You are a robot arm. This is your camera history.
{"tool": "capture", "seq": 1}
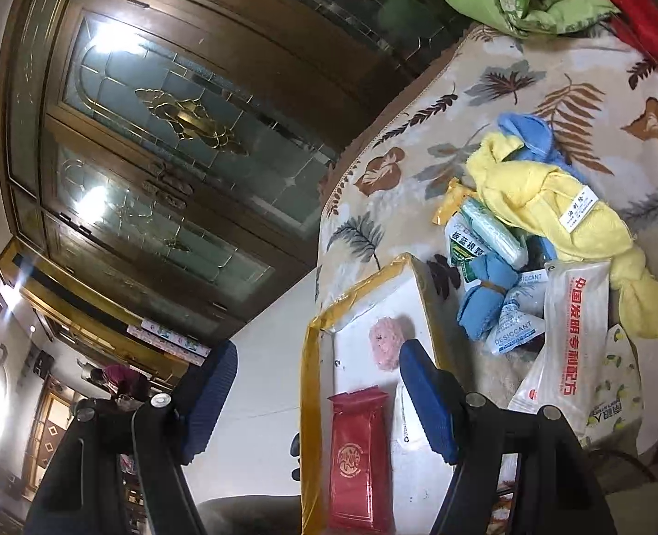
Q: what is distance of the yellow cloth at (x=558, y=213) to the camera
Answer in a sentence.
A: In this image, the depth of the yellow cloth at (x=558, y=213) is roughly 14.9 cm.
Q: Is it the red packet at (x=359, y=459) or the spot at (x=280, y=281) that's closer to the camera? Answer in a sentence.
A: Comparing the red packet at (x=359, y=459) and the spot at (x=280, y=281), the smaller distance from the camera belongs to the red packet at (x=359, y=459).
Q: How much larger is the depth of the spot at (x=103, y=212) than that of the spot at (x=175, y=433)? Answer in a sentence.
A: The extra depth of the spot at (x=103, y=212) over the spot at (x=175, y=433) is 127.9 cm.
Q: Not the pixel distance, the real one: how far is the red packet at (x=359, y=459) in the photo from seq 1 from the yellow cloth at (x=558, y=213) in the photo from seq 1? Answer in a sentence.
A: From the red packet at (x=359, y=459) in the photo from seq 1 to the yellow cloth at (x=558, y=213) in the photo from seq 1 it is 27.1 cm.
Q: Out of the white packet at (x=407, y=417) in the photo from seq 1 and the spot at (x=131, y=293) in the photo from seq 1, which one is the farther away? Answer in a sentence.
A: Comparing the spot at (x=131, y=293) in the photo from seq 1 and the white packet at (x=407, y=417) in the photo from seq 1, the more distant object is the spot at (x=131, y=293) in the photo from seq 1.
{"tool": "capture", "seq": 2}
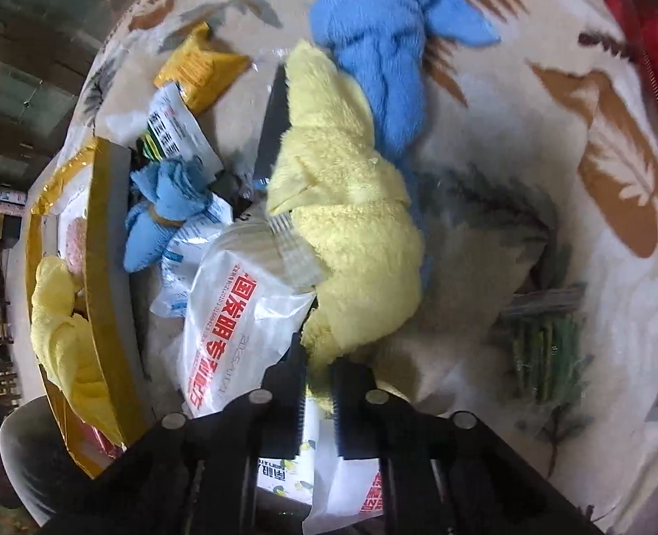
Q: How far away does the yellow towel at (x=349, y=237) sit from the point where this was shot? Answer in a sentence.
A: The yellow towel at (x=349, y=237) is at a depth of 9.8 cm.
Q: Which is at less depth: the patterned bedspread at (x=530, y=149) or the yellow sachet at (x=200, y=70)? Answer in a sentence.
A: In this photo, of the patterned bedspread at (x=530, y=149) and the yellow sachet at (x=200, y=70), the one closer to the camera is the patterned bedspread.
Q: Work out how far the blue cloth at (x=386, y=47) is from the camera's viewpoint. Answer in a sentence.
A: The picture puts the blue cloth at (x=386, y=47) at a depth of 10.9 cm.
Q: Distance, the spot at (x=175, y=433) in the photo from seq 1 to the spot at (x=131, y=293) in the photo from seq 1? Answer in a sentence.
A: The spot at (x=175, y=433) in the photo from seq 1 and the spot at (x=131, y=293) in the photo from seq 1 sit about 250.0 cm from each other.
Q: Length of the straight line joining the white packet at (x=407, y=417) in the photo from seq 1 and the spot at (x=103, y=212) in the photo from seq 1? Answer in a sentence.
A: The distance separating the white packet at (x=407, y=417) in the photo from seq 1 and the spot at (x=103, y=212) in the photo from seq 1 is roughly 189.9 cm.
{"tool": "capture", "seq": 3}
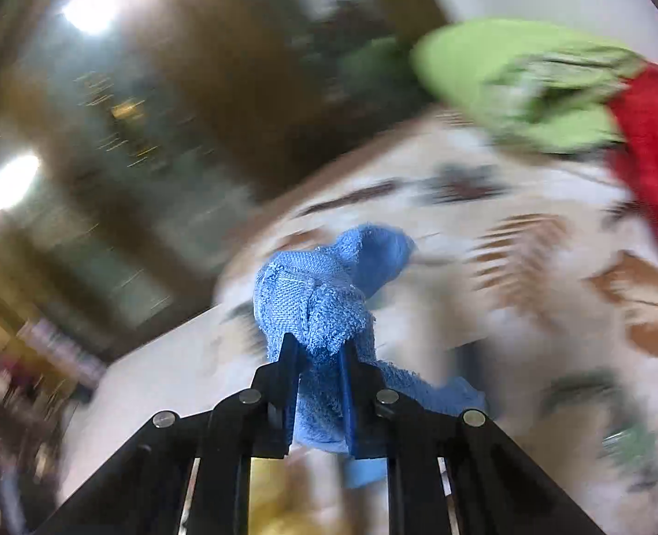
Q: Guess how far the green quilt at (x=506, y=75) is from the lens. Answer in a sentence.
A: Relative to the camera, the green quilt at (x=506, y=75) sits at a depth of 24.0 cm.
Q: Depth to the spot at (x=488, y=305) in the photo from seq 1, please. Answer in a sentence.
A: The camera sees the spot at (x=488, y=305) in the photo from seq 1 at a depth of 21.2 cm.
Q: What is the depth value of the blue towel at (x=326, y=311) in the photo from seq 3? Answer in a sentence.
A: Measured from the camera, the blue towel at (x=326, y=311) in the photo from seq 3 is 11.0 cm away.
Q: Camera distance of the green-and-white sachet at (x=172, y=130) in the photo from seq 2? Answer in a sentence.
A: The green-and-white sachet at (x=172, y=130) in the photo from seq 2 sits 14.9 cm from the camera.
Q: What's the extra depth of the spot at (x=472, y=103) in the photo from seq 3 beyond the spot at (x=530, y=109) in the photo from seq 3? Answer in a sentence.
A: The spot at (x=472, y=103) in the photo from seq 3 is more remote from the camera than the spot at (x=530, y=109) in the photo from seq 3 by 10.6 cm.
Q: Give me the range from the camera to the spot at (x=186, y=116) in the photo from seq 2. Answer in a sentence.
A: From the lens, the spot at (x=186, y=116) in the photo from seq 2 is about 15.0 cm away.
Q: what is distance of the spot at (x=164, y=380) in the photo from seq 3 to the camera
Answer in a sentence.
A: In camera coordinates, the spot at (x=164, y=380) in the photo from seq 3 has a depth of 123.8 cm.
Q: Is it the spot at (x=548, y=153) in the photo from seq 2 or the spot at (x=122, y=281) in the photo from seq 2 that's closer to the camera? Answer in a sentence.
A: When the spot at (x=548, y=153) in the photo from seq 2 and the spot at (x=122, y=281) in the photo from seq 2 are compared by distance to the camera, the closer is the spot at (x=548, y=153) in the photo from seq 2.
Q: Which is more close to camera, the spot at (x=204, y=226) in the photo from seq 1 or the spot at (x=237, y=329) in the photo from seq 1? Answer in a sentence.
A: The nearer to the camera, of the spot at (x=204, y=226) in the photo from seq 1 and the spot at (x=237, y=329) in the photo from seq 1, is the spot at (x=204, y=226) in the photo from seq 1.
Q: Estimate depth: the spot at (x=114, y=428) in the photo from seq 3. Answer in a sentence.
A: The spot at (x=114, y=428) in the photo from seq 3 is at a depth of 120.6 cm.
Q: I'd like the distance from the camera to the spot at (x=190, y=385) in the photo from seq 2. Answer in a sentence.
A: The spot at (x=190, y=385) in the photo from seq 2 appears at a camera distance of 12.1 cm.
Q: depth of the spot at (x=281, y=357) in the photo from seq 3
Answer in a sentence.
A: Looking through the camera, the spot at (x=281, y=357) in the photo from seq 3 is about 9.4 cm away.
